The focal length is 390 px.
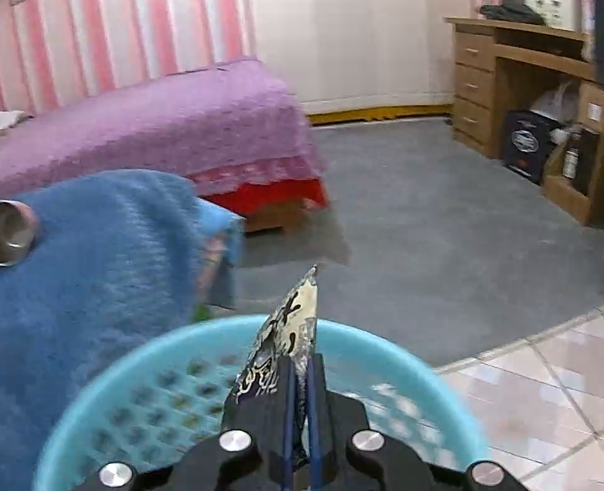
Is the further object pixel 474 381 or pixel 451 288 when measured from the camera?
pixel 451 288

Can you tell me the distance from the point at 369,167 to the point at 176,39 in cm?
190.2

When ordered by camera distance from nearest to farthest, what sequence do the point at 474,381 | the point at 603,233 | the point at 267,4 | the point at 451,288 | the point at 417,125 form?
1. the point at 474,381
2. the point at 451,288
3. the point at 603,233
4. the point at 267,4
5. the point at 417,125

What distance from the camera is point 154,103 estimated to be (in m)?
1.305

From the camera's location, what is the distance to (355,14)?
2160 millimetres

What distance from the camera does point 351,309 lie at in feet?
3.289

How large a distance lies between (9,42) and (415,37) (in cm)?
316.0

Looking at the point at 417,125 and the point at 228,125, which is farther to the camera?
the point at 417,125

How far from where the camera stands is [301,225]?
139.4cm

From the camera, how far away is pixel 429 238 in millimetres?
1253

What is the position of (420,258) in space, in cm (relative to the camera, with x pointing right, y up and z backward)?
(36.8, -4.0, -116.0)

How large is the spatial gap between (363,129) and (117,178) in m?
2.073

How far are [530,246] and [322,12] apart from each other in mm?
1874

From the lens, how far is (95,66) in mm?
2500

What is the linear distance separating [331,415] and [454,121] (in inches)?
91.60

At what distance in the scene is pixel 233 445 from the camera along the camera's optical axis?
72mm

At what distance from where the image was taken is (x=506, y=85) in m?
1.621

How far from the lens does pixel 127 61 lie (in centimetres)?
255.0

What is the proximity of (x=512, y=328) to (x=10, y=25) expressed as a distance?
373.2 centimetres

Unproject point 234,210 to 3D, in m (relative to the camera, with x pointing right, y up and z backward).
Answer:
(-0.211, 0.110, -1.198)

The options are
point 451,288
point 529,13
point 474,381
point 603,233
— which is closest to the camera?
point 474,381

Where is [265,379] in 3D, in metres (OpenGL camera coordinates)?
(-0.013, -0.048, -0.133)

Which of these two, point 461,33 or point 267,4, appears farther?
point 267,4
